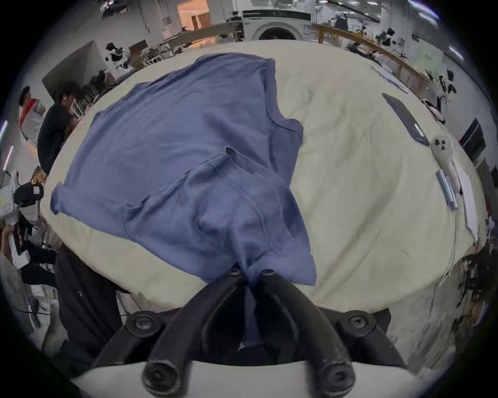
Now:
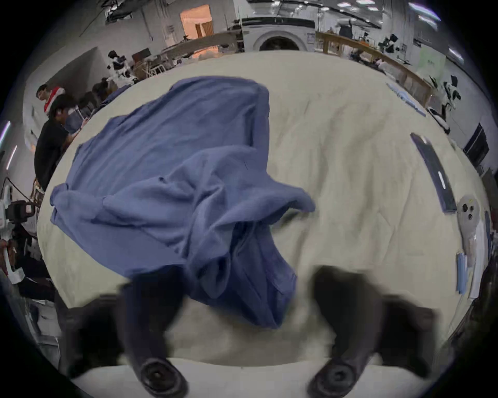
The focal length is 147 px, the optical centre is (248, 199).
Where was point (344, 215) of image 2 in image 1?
[324, 115]
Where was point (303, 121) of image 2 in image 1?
[296, 80]
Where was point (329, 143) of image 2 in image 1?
[313, 89]
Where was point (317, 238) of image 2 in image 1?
[310, 120]
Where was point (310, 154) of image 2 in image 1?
[302, 92]
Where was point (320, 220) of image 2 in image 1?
[310, 114]
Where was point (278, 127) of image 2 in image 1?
[281, 81]
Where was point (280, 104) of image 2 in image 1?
[282, 72]
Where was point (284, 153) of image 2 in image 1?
[286, 91]
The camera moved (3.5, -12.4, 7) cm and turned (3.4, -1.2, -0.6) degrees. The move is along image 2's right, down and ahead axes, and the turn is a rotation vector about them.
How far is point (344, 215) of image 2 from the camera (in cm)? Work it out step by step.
Same point in image 1: (324, 115)
Lens distortion: too large to triangulate
Depth by eye ≈ 10.7 cm
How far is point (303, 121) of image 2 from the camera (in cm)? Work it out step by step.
Same point in image 1: (296, 80)
Lens distortion: too large to triangulate
Depth by eye ≈ 16.3 cm
